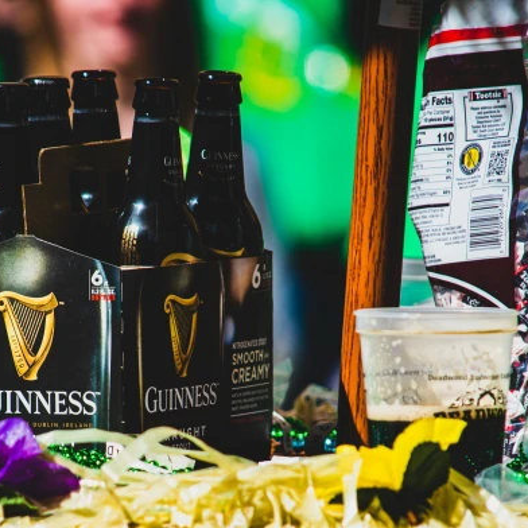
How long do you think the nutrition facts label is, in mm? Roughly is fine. 105
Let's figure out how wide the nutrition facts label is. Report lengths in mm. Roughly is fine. 60
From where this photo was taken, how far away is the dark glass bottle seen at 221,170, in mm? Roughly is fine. 947
